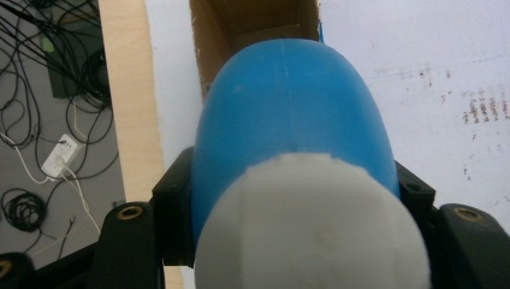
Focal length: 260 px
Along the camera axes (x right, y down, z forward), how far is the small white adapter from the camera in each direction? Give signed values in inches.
(-33.2, 0.5, 45.9)
